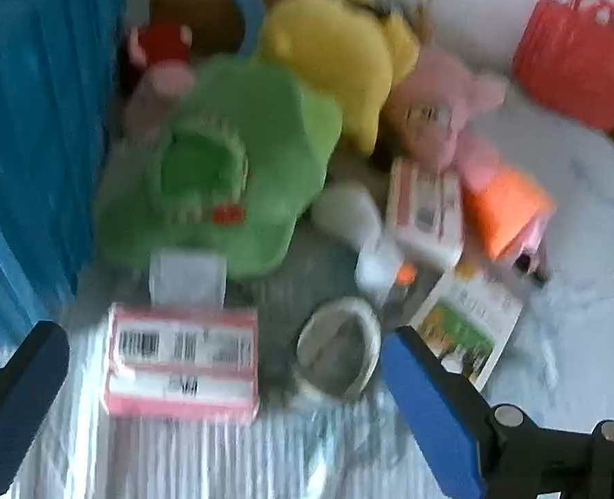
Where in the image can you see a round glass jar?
[337, 349]

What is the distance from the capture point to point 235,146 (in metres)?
0.31

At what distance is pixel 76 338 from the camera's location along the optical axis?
32.1 centimetres

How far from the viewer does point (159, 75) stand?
445 mm

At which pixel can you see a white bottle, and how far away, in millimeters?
(363,227), 409 millimeters

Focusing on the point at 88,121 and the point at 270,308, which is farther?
the point at 270,308

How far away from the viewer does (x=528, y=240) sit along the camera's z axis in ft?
1.49

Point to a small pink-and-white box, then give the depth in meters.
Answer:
[426,213], 0.433 meters

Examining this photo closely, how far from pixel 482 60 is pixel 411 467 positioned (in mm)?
831

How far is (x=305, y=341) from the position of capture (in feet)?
1.21

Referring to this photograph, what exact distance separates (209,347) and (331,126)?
203 mm

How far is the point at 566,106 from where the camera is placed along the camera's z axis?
0.76 metres

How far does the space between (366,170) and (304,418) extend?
1.021 feet

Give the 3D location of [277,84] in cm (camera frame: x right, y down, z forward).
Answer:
(-2.1, -13.2, 32.3)

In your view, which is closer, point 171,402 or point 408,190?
point 171,402

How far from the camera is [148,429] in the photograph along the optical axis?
0.30 m

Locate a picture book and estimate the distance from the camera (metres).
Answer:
[470,319], 0.419 metres

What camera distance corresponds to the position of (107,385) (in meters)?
0.27

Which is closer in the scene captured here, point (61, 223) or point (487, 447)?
point (487, 447)

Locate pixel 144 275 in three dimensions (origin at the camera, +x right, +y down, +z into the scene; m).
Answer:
(-0.149, 0.026, 0.372)

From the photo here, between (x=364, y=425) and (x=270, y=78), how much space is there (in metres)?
0.30
